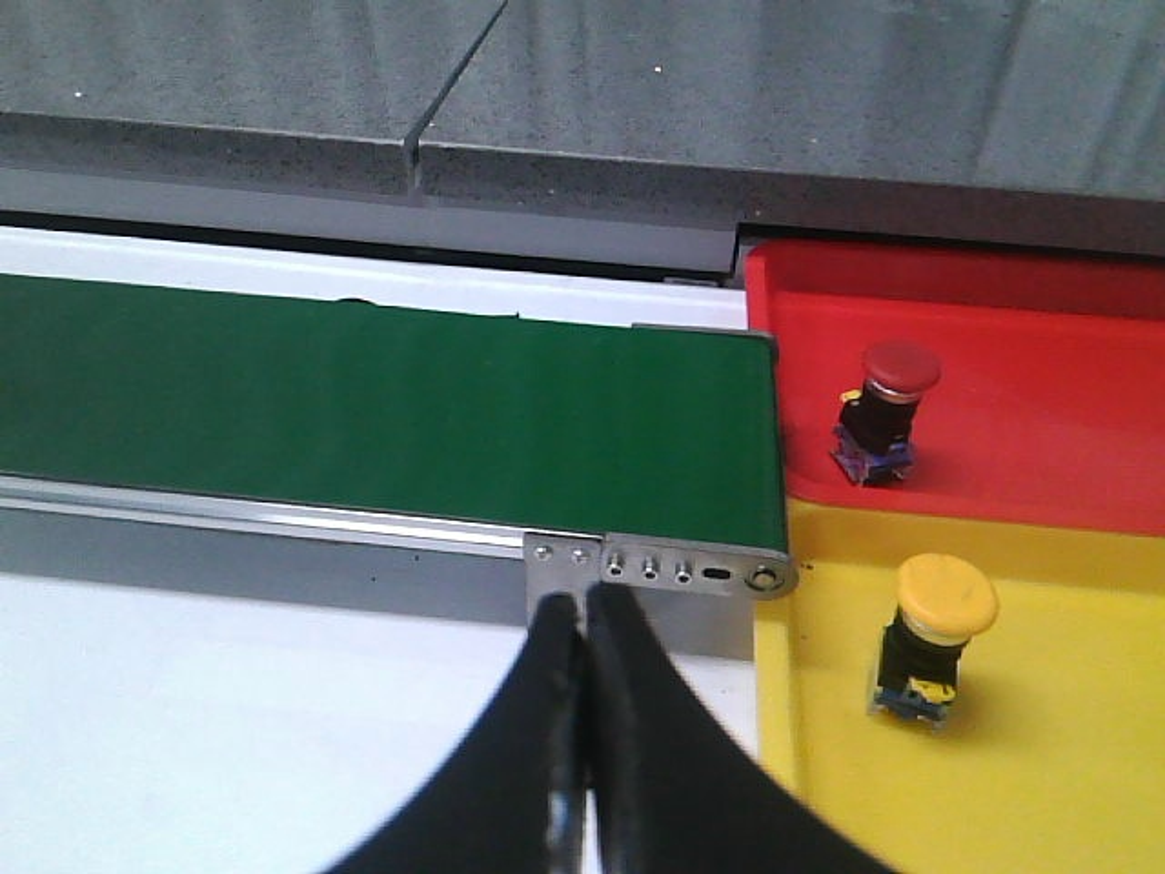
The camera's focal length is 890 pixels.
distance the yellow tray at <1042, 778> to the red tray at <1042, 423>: 23.2 cm.
